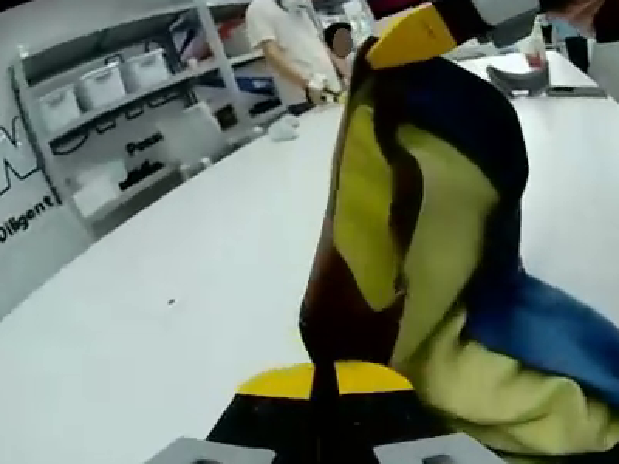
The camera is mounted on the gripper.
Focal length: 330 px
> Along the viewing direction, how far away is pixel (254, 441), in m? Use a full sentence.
Seen from the camera, pixel (254, 441) lies at a depth of 0.06 metres.
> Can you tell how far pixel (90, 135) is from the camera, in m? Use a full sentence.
The range from the camera to pixel (90, 135) is 2.07 metres.
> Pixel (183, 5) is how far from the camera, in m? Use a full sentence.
Measured from the camera, pixel (183, 5) is 1.96 metres away.
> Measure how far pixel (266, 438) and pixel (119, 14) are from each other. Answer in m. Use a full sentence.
A straight line from pixel (266, 438) to pixel (119, 14) would be 3.21 metres long.
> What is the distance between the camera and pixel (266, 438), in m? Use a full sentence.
Pixel (266, 438) sits 0.06 metres from the camera.
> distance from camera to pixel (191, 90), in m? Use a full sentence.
The camera depth at pixel (191, 90) is 2.71 metres.
